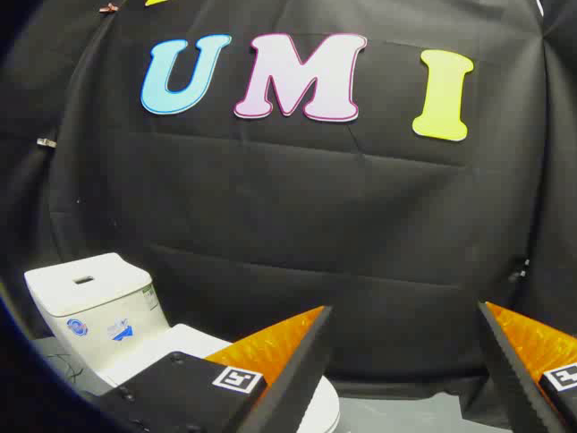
depth from camera for the surface at (x=524, y=30) 63.4 centimetres.
Which one is less deep in the scene, the surface at (x=201, y=307) or the surface at (x=352, y=62)? The surface at (x=352, y=62).
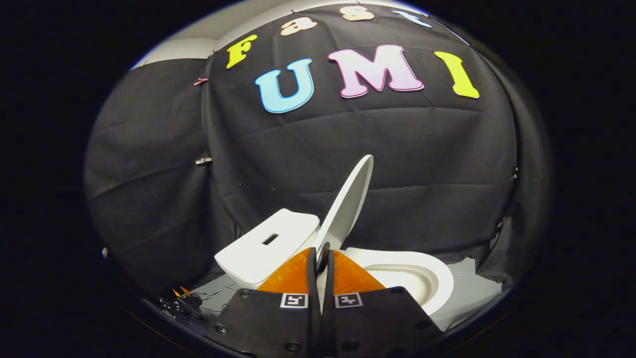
depth from camera for the small square black-and-white marker seen at (x=294, y=300) 6.2 centimetres.
Which one is less deep in the scene, the surface at (x=425, y=266) or the surface at (x=296, y=102)? The surface at (x=425, y=266).
